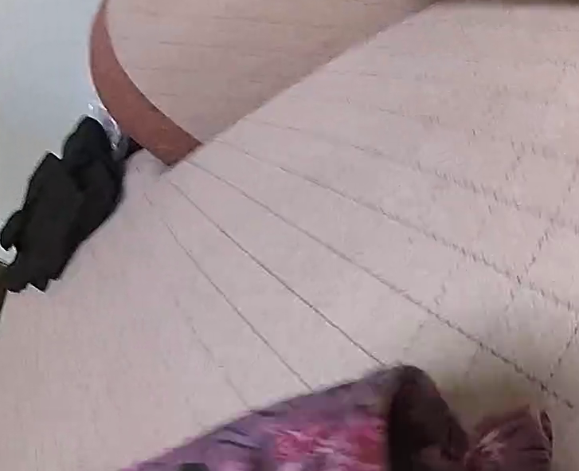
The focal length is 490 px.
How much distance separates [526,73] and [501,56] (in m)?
0.032

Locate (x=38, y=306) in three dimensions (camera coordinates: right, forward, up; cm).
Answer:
(-39.5, 69.6, -9.4)

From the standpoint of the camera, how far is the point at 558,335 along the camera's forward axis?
0.171 metres

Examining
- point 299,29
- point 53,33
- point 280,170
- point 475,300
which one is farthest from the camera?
point 53,33

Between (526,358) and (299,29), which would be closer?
(526,358)

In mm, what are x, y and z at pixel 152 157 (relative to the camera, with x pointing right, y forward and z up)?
(-186, 654, 112)

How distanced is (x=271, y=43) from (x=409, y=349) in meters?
0.372

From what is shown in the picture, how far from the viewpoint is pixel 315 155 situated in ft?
1.212

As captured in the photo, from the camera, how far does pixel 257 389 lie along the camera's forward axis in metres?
0.270

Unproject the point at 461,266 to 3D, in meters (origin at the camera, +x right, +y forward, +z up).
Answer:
(0.081, 0.224, -0.013)

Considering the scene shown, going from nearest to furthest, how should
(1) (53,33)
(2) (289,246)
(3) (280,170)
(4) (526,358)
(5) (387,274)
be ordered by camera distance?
(4) (526,358), (5) (387,274), (2) (289,246), (3) (280,170), (1) (53,33)

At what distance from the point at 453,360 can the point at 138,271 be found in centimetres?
36.0

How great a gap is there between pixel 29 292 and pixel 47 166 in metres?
0.266

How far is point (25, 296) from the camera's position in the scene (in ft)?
2.587

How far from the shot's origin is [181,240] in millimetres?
447

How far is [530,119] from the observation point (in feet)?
0.796

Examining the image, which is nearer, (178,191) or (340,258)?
(340,258)

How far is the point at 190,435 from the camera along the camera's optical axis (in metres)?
0.286

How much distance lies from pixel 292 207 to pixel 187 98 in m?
0.272

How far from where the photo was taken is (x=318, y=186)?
0.342m

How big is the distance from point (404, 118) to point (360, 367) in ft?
0.578

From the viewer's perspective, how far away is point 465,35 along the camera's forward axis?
13.06 inches

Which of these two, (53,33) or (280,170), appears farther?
(53,33)
